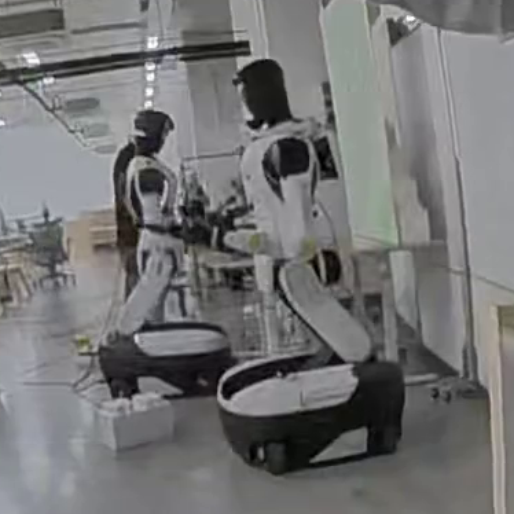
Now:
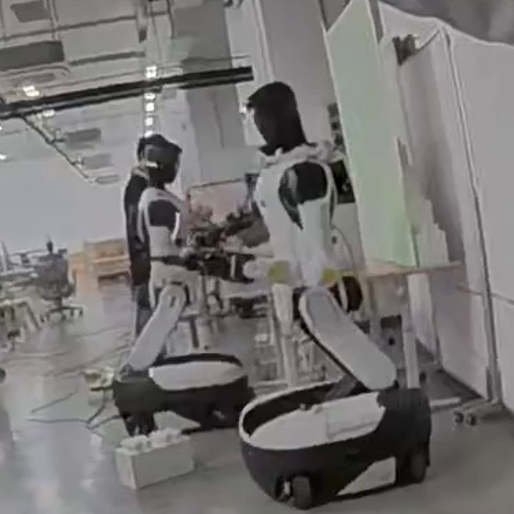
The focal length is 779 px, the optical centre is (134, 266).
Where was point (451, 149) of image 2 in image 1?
[437, 131]
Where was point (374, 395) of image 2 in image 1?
[349, 366]
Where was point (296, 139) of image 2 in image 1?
[281, 114]
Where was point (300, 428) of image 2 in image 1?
[276, 395]
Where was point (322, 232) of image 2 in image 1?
[302, 206]
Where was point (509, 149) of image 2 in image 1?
[489, 133]
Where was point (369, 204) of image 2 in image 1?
[356, 181]
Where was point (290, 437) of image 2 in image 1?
[266, 404]
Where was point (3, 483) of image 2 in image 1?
out of view
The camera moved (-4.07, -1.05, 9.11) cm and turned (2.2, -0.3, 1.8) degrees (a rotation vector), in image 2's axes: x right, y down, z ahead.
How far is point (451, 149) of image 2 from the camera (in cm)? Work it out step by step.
Same point in image 1: (437, 131)
Lens distortion: too large to triangulate
Depth ≈ 347.7 cm
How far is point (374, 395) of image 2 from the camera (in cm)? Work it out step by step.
Same point in image 1: (349, 366)
Lens distortion: too large to triangulate
Depth ≈ 280.9 cm
